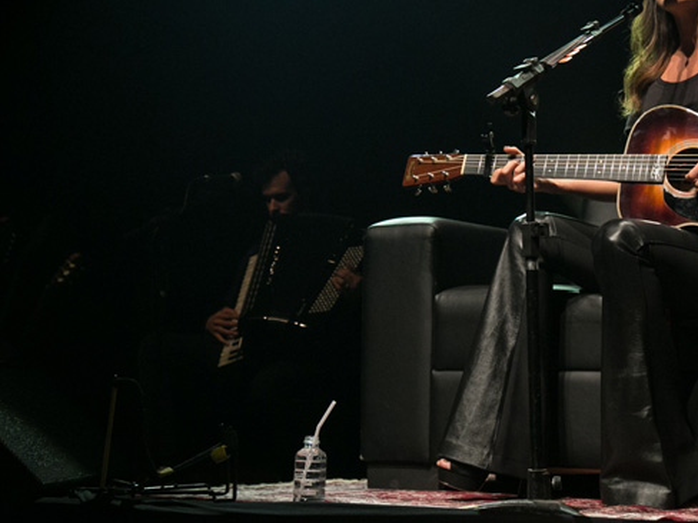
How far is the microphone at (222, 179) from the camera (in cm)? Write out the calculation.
Opposite edges: (197, 181), (243, 178)
Real size across the view ≈ 17.2 cm
Size in pixels = √((243 - 197)² + (181 - 178)²) = 46 px
Focal length ≈ 960 px
Depth = focal length × real size / size in pixels = 960 × 17.2 / 46 = 359.0 cm
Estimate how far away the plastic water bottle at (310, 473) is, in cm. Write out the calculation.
Opposite edges: (311, 435), (308, 501)
Real size across the view ≈ 15.7 cm
Size in pixels = √((311 - 308)² + (501 - 435)²) = 66 px
Depth = focal length × real size / size in pixels = 960 × 15.7 / 66 = 228.4 cm
